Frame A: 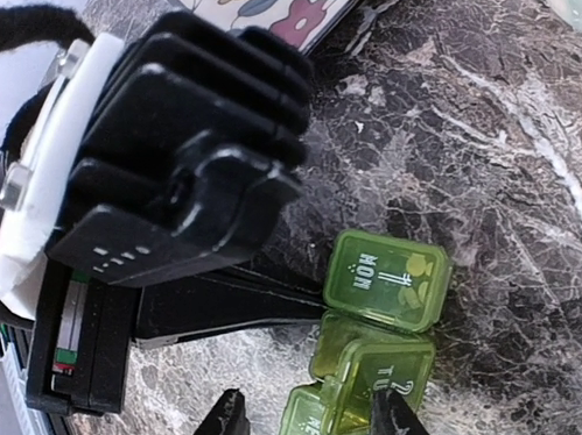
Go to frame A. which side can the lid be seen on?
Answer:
right
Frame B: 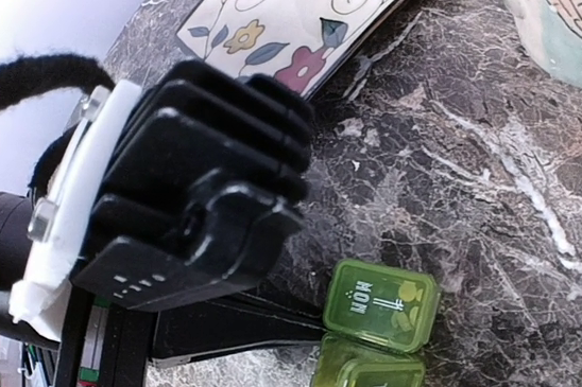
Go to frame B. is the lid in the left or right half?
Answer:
right
